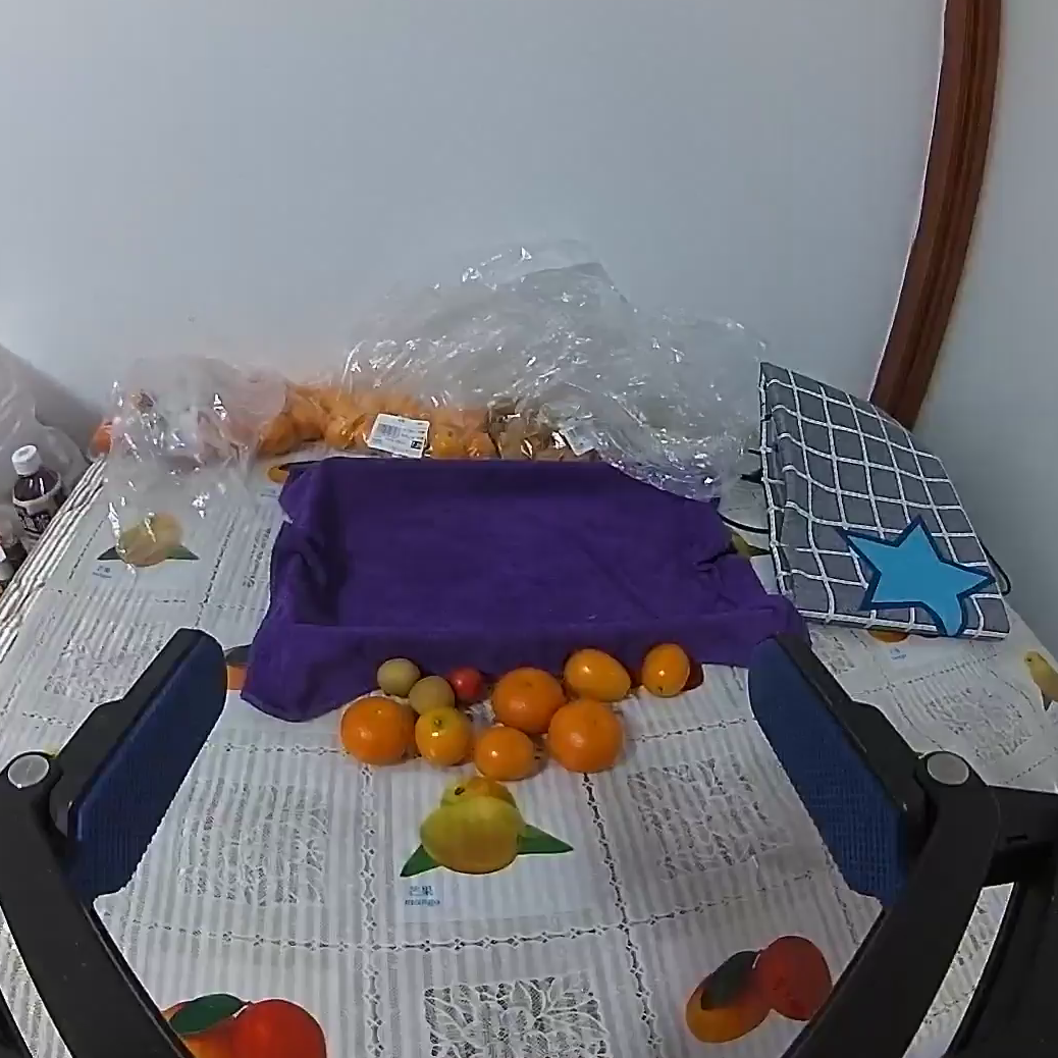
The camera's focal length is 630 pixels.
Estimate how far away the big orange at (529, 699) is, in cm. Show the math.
True size ≈ 3.9 cm
Endpoints: (494, 685), (557, 710)
Apparent size = √((557 - 494)² + (710 - 685)²) = 68 px
Distance = focal length × true size / apparent size = 630 × 3.9 / 68 = 36.1 cm
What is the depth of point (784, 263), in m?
0.660
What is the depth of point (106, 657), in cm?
35.3
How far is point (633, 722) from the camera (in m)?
0.360
